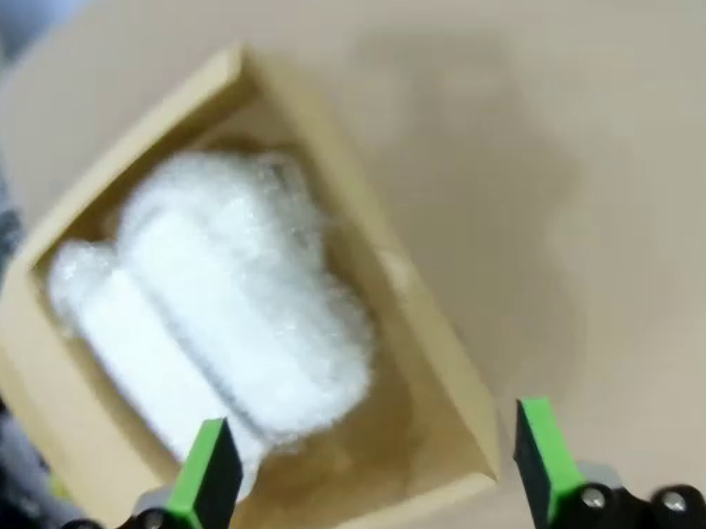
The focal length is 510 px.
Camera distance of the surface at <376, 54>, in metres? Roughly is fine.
Approximately 0.27 metres
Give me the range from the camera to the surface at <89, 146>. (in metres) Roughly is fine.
Approximately 0.33 metres
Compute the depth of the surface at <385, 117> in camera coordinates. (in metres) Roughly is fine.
Approximately 0.28 metres
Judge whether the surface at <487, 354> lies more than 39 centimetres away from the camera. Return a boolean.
False
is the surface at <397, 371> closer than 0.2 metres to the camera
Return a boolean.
False
